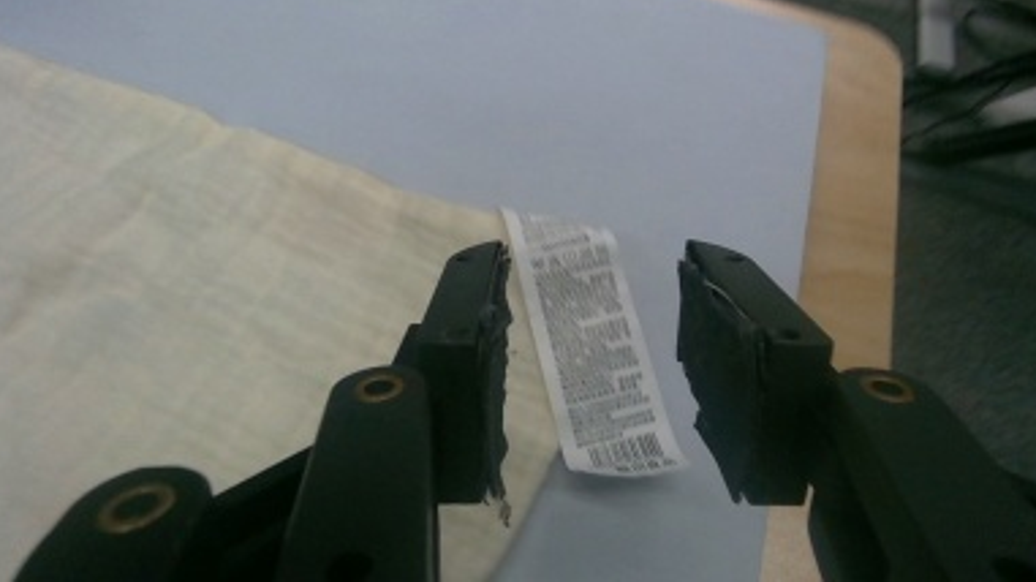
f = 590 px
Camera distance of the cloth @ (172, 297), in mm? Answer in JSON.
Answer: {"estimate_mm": 171}
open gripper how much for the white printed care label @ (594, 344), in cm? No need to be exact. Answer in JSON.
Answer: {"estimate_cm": 3}
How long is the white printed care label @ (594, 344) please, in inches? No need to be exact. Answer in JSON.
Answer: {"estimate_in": 3}
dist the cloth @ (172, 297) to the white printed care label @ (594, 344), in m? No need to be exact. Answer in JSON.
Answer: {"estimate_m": 0.12}
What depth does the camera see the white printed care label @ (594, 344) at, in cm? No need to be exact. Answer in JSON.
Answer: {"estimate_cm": 17}
